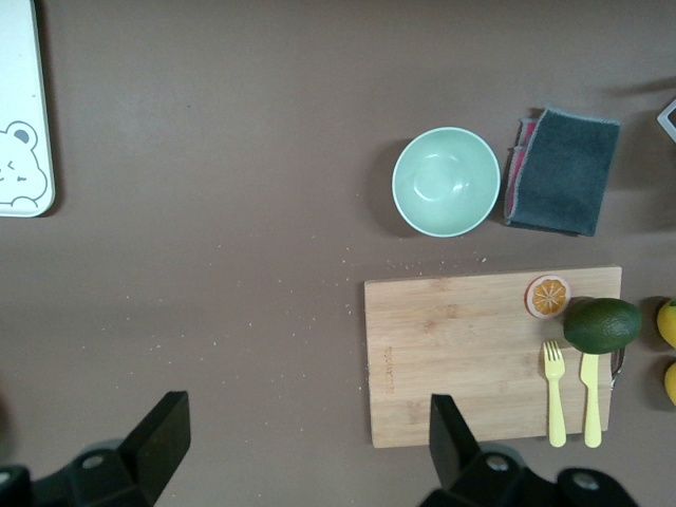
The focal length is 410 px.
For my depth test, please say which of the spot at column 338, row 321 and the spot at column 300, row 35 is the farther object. The spot at column 338, row 321
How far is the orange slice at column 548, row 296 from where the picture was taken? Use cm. About 51.5 cm
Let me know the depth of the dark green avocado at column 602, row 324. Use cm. About 46.9 cm
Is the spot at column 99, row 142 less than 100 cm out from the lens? Yep
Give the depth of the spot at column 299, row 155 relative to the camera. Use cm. About 49.1 cm
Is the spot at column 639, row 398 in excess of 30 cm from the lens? Yep
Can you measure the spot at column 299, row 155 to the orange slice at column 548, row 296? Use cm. About 35.8 cm
